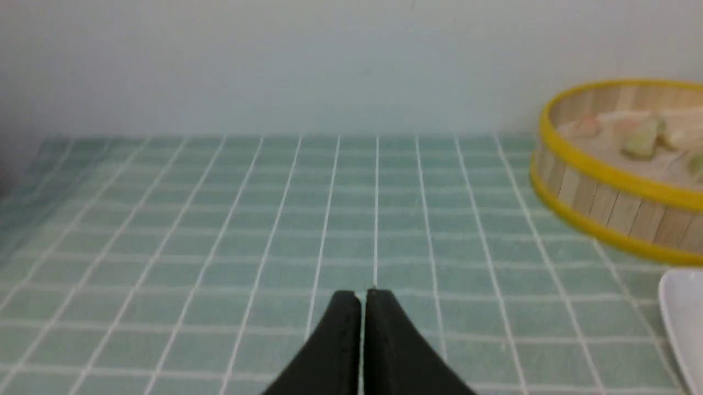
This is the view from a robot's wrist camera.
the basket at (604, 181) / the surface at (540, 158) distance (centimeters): 8.4
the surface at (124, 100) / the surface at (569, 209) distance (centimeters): 51.3
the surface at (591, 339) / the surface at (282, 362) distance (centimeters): 21.3
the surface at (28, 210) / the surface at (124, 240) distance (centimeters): 11.9
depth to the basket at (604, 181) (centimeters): 41.1
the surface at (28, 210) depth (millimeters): 482
